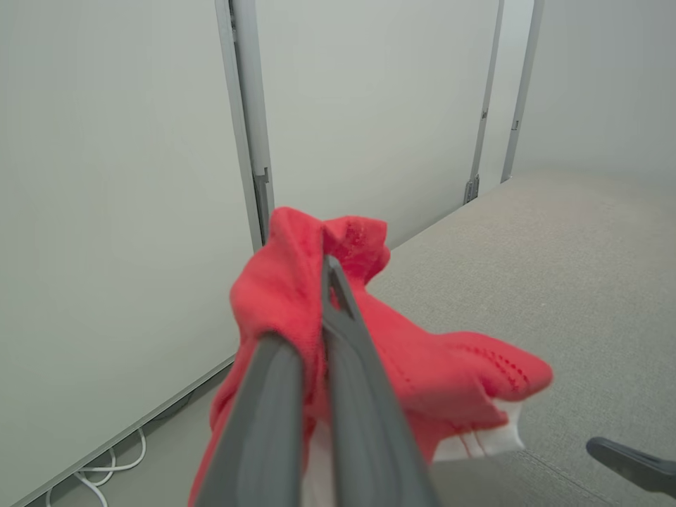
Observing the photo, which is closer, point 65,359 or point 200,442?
point 65,359

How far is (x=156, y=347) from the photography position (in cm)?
67.2

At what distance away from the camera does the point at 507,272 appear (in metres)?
0.591

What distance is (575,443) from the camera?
35.9 cm

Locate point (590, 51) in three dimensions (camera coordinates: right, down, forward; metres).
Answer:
(0.796, -0.636, 1.058)

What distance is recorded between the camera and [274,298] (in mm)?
79

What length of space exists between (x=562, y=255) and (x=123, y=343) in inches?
32.09

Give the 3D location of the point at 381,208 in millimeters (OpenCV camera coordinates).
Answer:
(141, -144, 1112)

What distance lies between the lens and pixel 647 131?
102.8 cm

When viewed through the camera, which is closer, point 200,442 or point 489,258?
point 489,258

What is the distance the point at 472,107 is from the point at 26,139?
1.370m

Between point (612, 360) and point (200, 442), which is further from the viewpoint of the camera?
point (200, 442)

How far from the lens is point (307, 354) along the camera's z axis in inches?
2.79

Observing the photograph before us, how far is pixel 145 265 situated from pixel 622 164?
1405 millimetres

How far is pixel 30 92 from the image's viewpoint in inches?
16.07

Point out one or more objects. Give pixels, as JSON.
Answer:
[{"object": "fabric", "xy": [422, 359]}]

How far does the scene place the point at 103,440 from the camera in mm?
643

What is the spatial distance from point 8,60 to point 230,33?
1.087 ft
